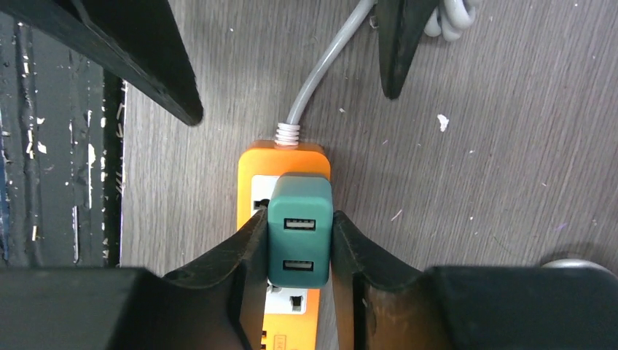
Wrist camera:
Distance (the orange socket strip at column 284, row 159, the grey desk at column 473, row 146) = 122 millimetres
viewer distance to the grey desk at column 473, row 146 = 197 millimetres
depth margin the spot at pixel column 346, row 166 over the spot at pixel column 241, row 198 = 31 millimetres
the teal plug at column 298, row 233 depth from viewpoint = 124 millimetres
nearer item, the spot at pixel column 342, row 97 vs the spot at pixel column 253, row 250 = The spot at pixel column 253, row 250
